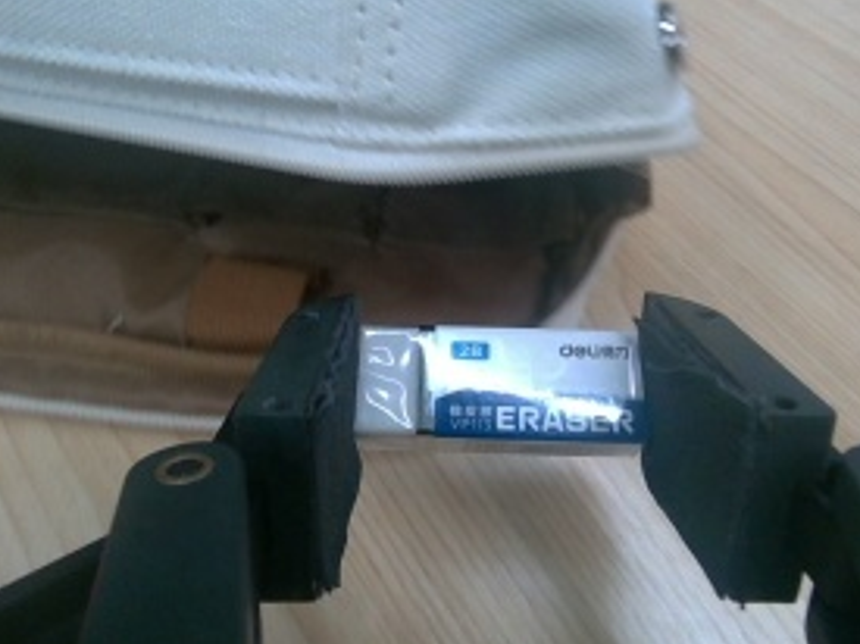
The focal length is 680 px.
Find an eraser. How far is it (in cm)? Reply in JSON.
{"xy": [505, 389], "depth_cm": 8.6}
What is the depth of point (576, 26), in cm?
8.9
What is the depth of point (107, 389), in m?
0.149
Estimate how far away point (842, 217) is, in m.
0.166
